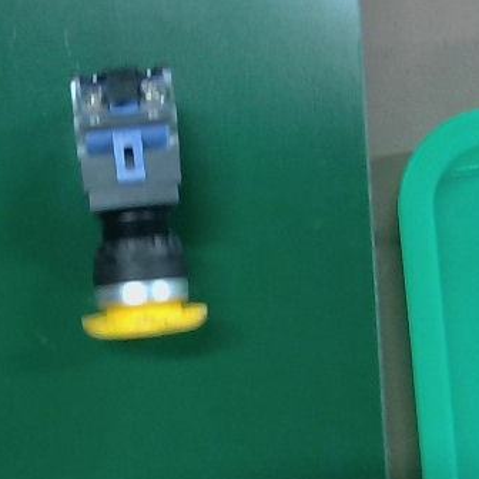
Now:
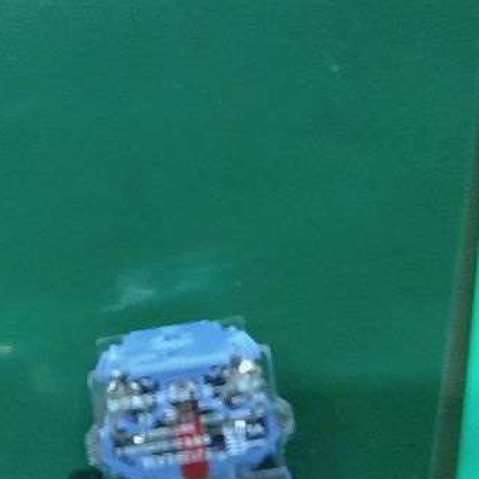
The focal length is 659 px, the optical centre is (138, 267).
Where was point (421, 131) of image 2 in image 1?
[344, 319]
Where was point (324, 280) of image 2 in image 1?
[296, 417]
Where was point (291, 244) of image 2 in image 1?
[271, 396]
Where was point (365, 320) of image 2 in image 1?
[327, 440]
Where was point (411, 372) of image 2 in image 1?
[363, 473]
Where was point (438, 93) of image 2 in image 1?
[351, 295]
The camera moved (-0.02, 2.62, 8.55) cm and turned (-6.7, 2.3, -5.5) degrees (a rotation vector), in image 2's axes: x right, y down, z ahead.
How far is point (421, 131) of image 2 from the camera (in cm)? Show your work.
Same point in image 1: (344, 319)
Lens distortion: small
With the camera's turn undone = (344, 319) rotated by (6.7, -2.3, 5.5) degrees = (312, 260)
Disparity in y = 260 - 131 = 129 px
Pixels from centre = 260 - 267 = -7 px
Depth = (focal length * move down - pixels from centre * move ahead) / disparity = (659 * 2.62 - (-7) * 8.55) / 129 = (1726.58 - (-59.85)) / 129 = 1786.43 / 129 = 13.8 cm
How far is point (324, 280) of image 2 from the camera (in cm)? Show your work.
Same point in image 1: (296, 417)
Lens distortion: small
With the camera's turn undone = (296, 417) rotated by (6.7, -2.3, 5.5) degrees = (254, 350)
Disparity in x = 254 - 324 = -70 px
Pixels from centre = 254 - 138 = 116 px
Depth = (focal length * move right - pixels from centre * move ahead) / disparity = (659 * (-0.02) - 116 * 8.55) / (-70) = (-13.18 - 991.8) / (-70) = -1004.98 / (-70) = 14.4 cm
